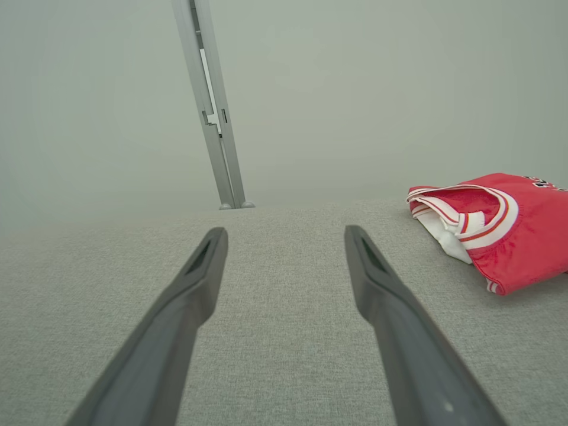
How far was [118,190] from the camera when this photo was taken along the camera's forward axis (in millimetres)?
850

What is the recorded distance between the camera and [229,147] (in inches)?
30.94

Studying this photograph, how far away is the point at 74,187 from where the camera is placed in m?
0.850

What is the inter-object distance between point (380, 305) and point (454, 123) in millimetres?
815

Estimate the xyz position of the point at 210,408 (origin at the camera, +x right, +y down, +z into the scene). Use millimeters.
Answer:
(-53, 141, 207)

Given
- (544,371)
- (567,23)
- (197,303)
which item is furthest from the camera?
(567,23)

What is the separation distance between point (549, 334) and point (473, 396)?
0.844ft

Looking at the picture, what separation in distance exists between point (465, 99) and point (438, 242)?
54.6cm

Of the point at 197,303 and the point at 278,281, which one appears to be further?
the point at 278,281

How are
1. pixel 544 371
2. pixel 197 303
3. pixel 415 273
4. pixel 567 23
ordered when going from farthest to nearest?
pixel 567 23
pixel 415 273
pixel 544 371
pixel 197 303

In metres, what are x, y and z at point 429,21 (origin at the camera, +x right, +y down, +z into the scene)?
(0.322, -0.427, 0.640)

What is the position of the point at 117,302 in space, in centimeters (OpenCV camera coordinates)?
(-18.2, 9.7, 31.0)

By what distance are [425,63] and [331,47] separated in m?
0.222

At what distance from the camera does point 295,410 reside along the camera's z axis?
20.1cm

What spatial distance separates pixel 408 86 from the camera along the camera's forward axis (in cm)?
70.4

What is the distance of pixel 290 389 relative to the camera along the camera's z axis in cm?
21.4

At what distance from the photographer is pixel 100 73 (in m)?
0.704

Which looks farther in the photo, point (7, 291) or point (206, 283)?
point (7, 291)

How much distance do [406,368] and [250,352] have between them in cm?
20.4

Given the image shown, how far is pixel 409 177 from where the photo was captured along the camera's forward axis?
0.809 metres

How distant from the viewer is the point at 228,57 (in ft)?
2.242

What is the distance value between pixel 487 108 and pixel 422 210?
1.695 feet

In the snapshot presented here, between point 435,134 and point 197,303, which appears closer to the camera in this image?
point 197,303
